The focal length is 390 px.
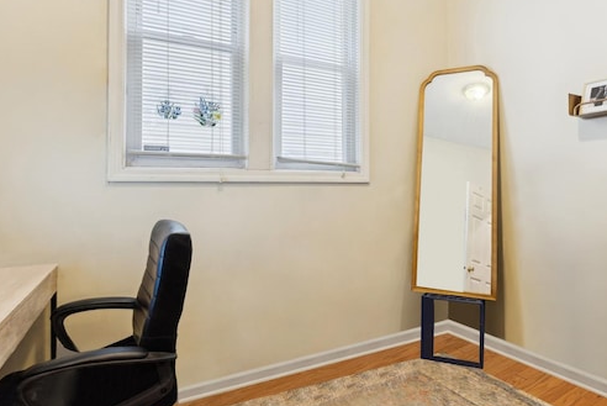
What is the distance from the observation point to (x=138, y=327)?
162 centimetres

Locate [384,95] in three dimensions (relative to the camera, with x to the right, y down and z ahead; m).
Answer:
(0.56, -0.74, 2.65)

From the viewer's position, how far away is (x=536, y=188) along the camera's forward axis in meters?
2.33

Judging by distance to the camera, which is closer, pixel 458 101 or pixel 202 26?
pixel 202 26

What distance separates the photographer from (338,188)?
98.9 inches

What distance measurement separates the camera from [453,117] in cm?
261

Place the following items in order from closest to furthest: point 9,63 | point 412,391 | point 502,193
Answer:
point 9,63 → point 412,391 → point 502,193

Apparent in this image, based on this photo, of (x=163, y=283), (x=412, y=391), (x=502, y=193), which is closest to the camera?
(x=163, y=283)

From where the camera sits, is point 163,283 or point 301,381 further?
point 301,381

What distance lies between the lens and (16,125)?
1.80 meters

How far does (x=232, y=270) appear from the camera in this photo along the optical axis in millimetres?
2226

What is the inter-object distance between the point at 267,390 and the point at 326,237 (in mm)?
920

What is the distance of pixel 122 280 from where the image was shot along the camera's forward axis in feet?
6.56

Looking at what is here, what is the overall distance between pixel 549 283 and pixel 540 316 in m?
0.22

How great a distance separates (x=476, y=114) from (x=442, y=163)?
40 centimetres

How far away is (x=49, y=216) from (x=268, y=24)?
151 cm

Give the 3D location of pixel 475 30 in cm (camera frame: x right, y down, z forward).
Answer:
(122, -122, 266)

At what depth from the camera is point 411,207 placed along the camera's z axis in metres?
2.78

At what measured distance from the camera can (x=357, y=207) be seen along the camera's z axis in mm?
2577

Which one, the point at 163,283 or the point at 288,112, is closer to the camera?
the point at 163,283

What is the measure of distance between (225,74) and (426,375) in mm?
2087

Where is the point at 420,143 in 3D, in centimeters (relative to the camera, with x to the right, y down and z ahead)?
(83, -42, 270)

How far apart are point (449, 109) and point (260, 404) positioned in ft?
7.06
